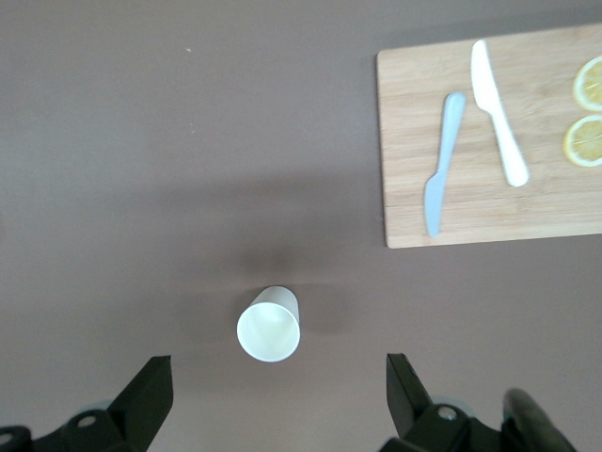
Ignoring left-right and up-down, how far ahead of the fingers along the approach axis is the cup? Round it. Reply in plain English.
Roughly 0.30 m ahead of the tips.
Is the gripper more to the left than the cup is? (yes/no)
no
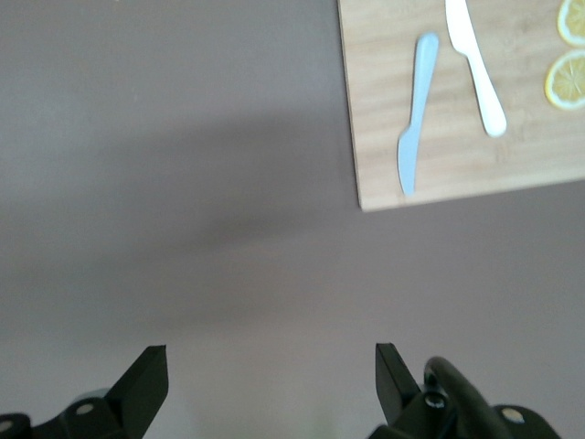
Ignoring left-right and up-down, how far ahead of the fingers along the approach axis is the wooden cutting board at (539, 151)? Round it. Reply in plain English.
Roughly 0.26 m ahead of the tips.
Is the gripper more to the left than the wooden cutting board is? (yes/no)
yes
